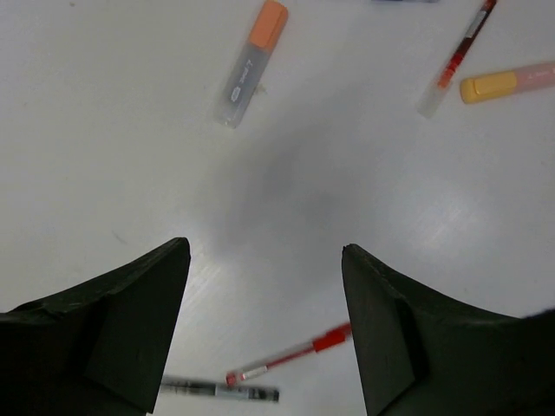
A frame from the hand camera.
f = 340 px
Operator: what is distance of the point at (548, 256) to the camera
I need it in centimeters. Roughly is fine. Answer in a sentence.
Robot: From the viewpoint of this photo, the point at (548, 256) is 33 cm away.
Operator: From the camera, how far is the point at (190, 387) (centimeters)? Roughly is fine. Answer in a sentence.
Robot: The camera sees the point at (190, 387) at a depth of 30 cm.
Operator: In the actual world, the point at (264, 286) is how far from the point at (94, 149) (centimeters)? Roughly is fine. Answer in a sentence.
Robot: Taking depth into account, the point at (264, 286) and the point at (94, 149) are 19 cm apart.
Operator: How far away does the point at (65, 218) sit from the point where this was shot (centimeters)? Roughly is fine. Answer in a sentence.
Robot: The camera sees the point at (65, 218) at a depth of 29 cm.
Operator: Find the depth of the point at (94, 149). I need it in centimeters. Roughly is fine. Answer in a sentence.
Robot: The depth of the point at (94, 149) is 30 cm.
